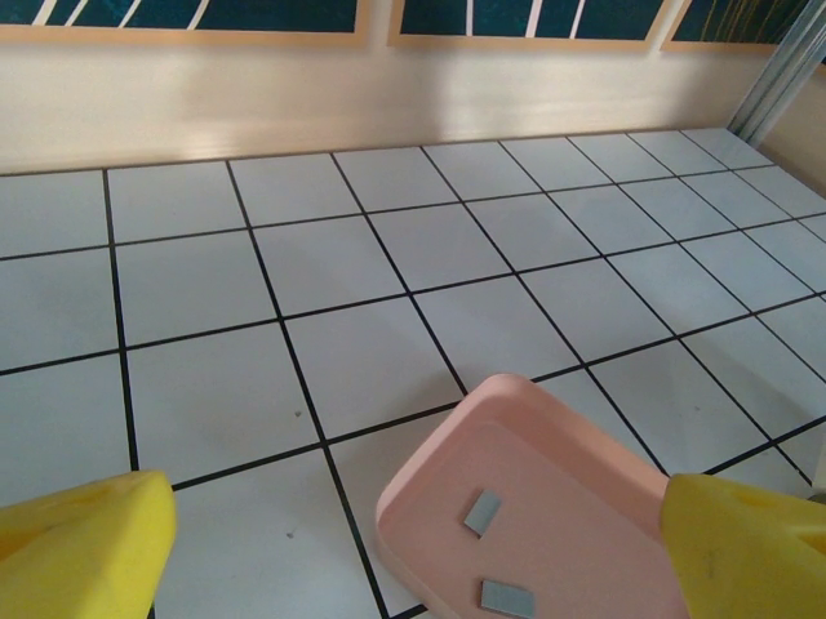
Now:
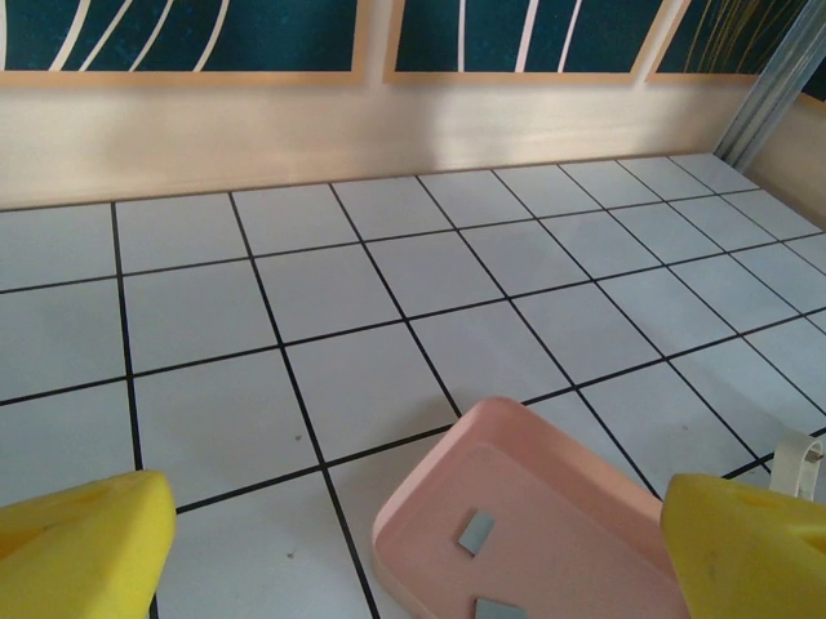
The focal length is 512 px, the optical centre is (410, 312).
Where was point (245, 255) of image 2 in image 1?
[243, 226]
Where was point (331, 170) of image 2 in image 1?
[332, 139]
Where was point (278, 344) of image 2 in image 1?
[277, 318]
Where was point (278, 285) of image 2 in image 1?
[277, 257]
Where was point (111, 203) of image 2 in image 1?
[103, 169]
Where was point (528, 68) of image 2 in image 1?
[539, 33]
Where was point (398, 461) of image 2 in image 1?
[401, 438]
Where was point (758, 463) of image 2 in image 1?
[771, 444]
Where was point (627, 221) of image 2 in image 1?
[638, 196]
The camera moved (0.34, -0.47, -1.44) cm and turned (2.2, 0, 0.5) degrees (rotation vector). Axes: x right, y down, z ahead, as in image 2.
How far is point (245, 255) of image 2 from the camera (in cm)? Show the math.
Match in image 1: (243, 226)
Lens distortion: small
With the camera's turn undone = (243, 226) rotated by (-2.2, 0, -0.5) degrees = (243, 248)
Parallax in y = 248 - 255 = -7 px, too small to triangulate
Estimated depth ≈ 43.0 cm
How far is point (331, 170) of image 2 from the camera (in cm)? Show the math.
Match in image 1: (332, 139)
Lens distortion: small
With the camera's turn undone = (332, 139) rotated by (-2.2, 0, -0.5) degrees = (332, 161)
Parallax in y = 161 - 170 = -9 px, too small to triangulate
Estimated depth ≈ 52.4 cm
